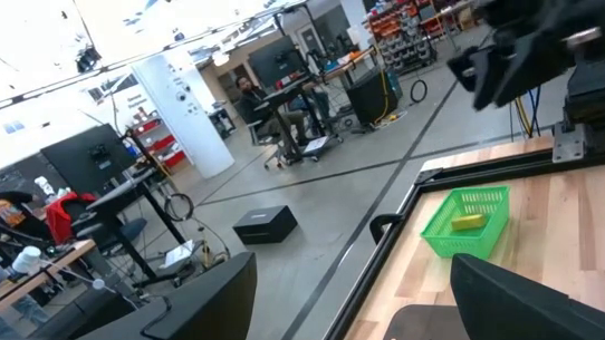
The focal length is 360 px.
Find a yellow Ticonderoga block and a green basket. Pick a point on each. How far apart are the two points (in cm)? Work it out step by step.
Yellow Ticonderoga block: pixel (476, 221), depth: about 61.4 cm
Green basket: pixel (482, 200), depth: about 66.4 cm
Difference in the image plane: about 5.0 cm
Depth difference = 66.4 - 61.4 = 5.0 cm
Distance = sqrt(difference in the image plane^2 + depth difference^2) = sqrt(5.0^2 + 5.0^2) = 7.1 cm
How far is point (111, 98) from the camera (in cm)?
446.9
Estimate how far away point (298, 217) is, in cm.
318.1
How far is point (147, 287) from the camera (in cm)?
306.9
